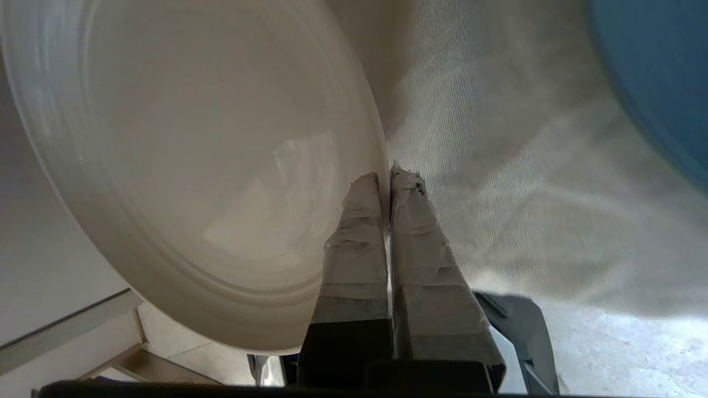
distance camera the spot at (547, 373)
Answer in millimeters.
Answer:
477 mm
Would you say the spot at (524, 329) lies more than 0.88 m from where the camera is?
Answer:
No
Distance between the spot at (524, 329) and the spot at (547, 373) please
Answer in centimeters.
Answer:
6.7 cm
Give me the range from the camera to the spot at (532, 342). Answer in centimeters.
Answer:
47.7 cm
